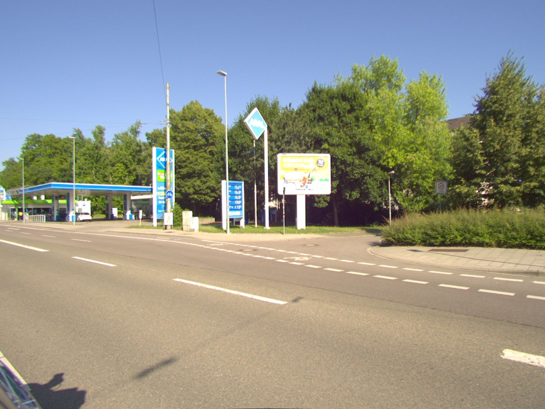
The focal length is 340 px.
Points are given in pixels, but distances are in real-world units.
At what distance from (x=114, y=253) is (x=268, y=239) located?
9.28 m

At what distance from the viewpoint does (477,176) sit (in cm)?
1764

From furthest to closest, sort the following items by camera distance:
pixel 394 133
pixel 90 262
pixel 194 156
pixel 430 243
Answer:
1. pixel 194 156
2. pixel 394 133
3. pixel 430 243
4. pixel 90 262

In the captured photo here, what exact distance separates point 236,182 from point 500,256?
19.3 m

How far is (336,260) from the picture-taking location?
1088 centimetres

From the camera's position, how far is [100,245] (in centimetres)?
1727

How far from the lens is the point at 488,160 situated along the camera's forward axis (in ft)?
52.4

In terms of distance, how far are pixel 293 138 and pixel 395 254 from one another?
14374mm

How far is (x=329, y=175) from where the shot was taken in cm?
2454

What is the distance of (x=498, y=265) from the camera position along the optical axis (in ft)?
29.8

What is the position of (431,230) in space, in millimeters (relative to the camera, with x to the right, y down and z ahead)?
(6353, 1005, 13635)

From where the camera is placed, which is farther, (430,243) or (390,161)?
(390,161)

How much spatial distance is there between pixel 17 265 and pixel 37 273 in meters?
2.05

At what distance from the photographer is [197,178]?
147ft

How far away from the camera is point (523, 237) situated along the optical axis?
11395 mm

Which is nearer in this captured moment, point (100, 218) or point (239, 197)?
point (239, 197)

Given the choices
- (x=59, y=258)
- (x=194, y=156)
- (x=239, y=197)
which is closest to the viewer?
(x=59, y=258)

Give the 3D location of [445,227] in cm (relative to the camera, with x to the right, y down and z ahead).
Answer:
(669, 85, 1317)

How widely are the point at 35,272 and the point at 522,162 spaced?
61.9 feet

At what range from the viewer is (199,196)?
4683 cm

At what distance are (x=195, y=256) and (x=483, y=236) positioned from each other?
33.8 ft

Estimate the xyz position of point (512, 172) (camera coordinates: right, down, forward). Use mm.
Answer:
(11524, -1498, 16350)

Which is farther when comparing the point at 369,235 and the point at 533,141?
the point at 369,235
